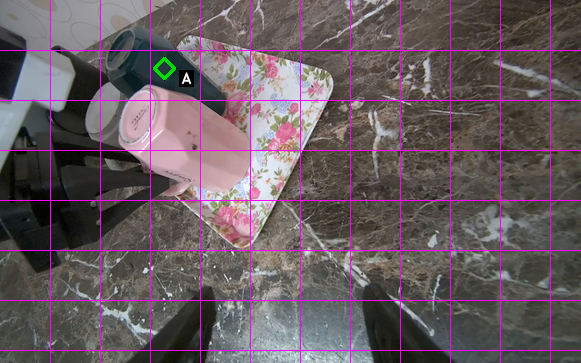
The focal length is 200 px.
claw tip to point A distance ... 24 centimeters.
